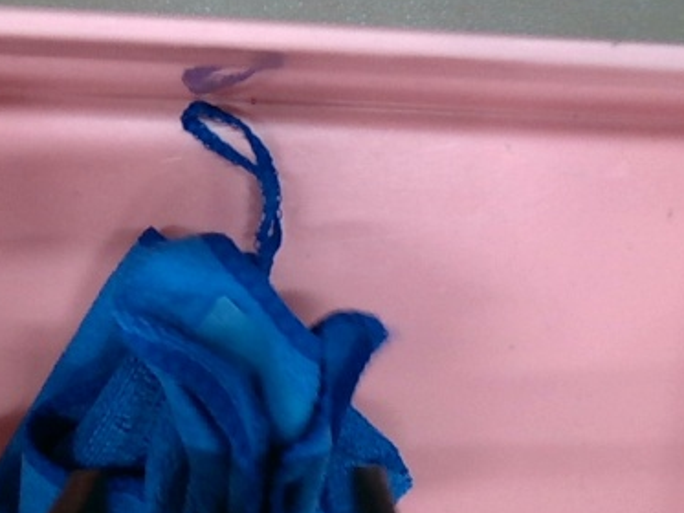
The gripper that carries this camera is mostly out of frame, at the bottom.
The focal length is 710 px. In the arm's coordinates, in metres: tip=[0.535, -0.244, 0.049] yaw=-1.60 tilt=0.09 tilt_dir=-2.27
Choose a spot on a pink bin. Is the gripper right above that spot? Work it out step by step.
Pink bin: pixel (596, 239)
Spot straight below the gripper: (226, 500)
Gap right in the picture ≈ 0.113 m
Gap up in the picture ≈ 0.051 m
Picture right, in the arm's axes = (cos(yaw), sin(yaw)) = (cos(-1.60), sin(-1.60)) = (-0.029, -1.000)
Picture up, in the arm's axes = (-sin(yaw), cos(yaw)) = (1.000, -0.029)
Move = gap right × picture right + gap up × picture up = 0.113 × (-0.029, -1.000) + 0.051 × (1.000, -0.029) = (0.048, -0.114) m
Goal = tip + move = (0.535, -0.244) + (0.048, -0.114) = (0.583, -0.358) m
Distance to move = √(0.048² + (-0.114)²) = 0.124 m
Lined up (within 0.02 m)? 0.124 ≥ 0.02, so no
